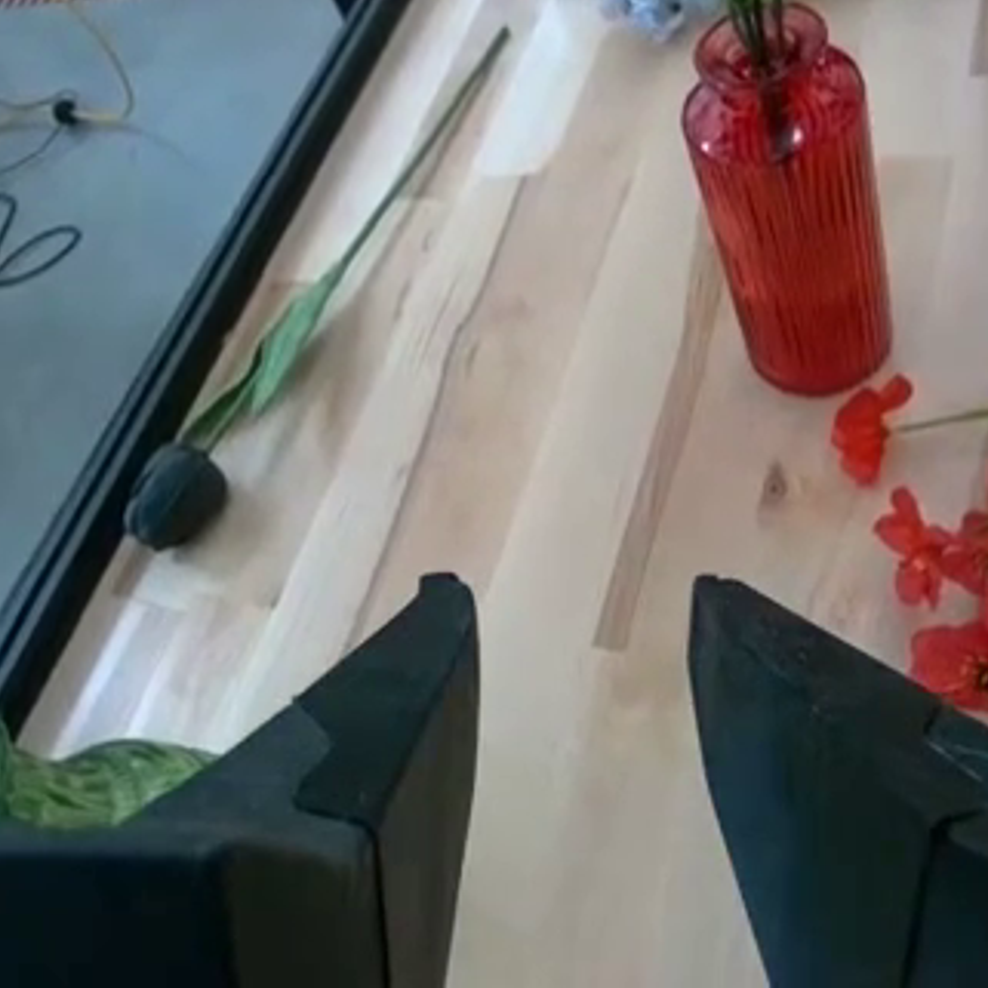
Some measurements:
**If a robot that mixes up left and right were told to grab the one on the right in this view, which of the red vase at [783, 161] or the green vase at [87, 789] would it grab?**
the green vase

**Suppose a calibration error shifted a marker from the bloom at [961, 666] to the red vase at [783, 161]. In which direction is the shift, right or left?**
left

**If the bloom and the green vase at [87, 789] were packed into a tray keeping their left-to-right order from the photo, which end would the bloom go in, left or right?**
right

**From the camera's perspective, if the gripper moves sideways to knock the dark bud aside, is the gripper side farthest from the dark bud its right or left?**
right

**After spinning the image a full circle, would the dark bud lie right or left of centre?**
left

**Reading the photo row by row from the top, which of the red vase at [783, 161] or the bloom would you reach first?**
the red vase

